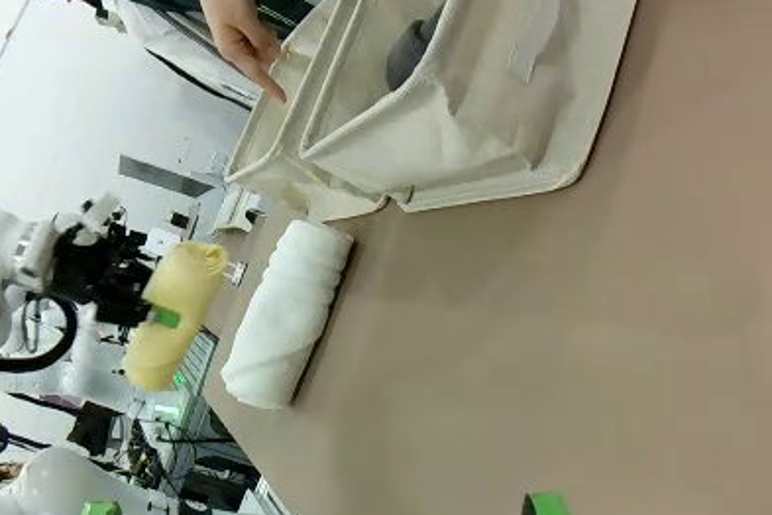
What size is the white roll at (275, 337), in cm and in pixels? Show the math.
True size ≈ 20.9 cm
Edges: (246, 403), (327, 226)
Size in the image = sqrt((327 - 246)^2 + (403 - 226)^2) = 195 px
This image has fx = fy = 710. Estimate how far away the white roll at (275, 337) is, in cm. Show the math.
Distance = focal length * true size / size in the image = 710 * 20.9 / 195 = 76.1 cm
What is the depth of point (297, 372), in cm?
77.2
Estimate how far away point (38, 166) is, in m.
4.24
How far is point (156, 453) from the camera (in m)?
2.28
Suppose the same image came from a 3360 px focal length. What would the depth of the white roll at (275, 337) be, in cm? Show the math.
Distance = focal length * true size / size in the image = 3360 * 20.9 / 195 = 360.1 cm
